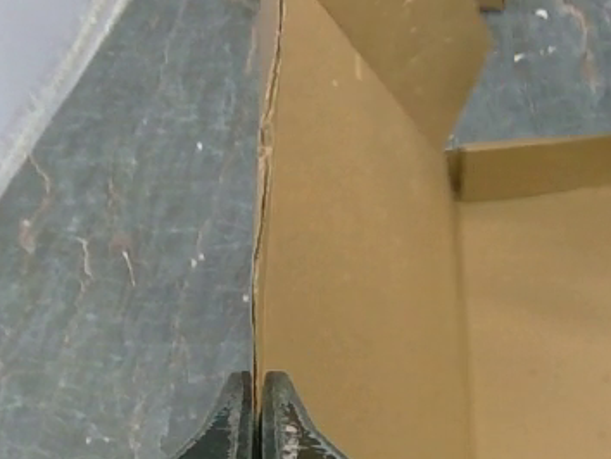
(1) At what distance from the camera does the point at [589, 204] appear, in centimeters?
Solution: 39.0 centimeters
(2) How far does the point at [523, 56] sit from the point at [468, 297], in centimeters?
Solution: 24.0 centimeters
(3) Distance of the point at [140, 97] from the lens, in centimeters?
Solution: 60.7 centimeters
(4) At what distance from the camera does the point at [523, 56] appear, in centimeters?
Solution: 53.8 centimeters
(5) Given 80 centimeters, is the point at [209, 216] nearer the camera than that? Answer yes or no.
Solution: Yes
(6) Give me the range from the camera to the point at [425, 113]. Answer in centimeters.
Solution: 32.3 centimeters
